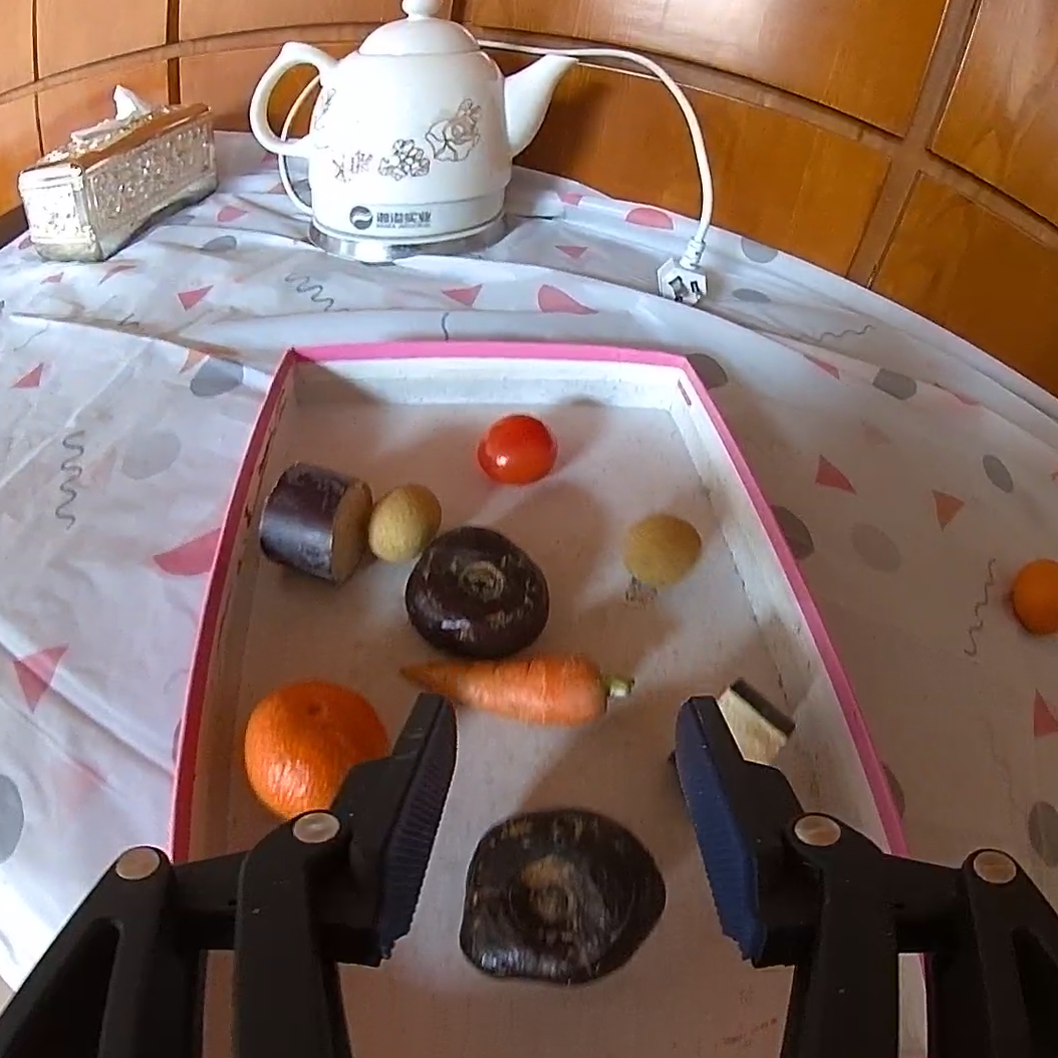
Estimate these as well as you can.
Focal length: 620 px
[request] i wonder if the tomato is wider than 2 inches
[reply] no
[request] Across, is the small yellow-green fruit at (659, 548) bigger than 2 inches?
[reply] no
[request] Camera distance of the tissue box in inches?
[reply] 13.1 inches
